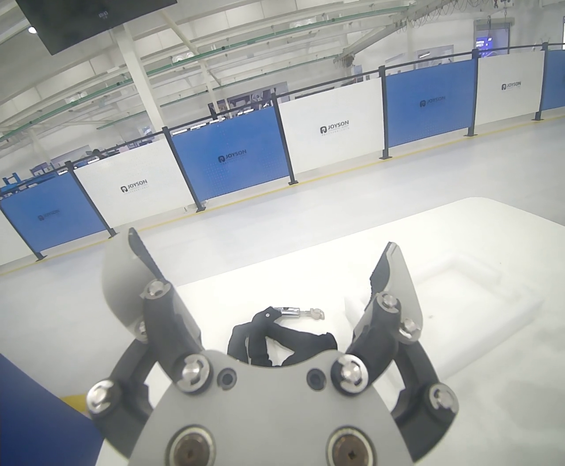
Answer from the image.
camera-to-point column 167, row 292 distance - 0.08 metres.
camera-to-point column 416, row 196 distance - 2.06 metres.
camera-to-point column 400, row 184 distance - 2.37 metres.
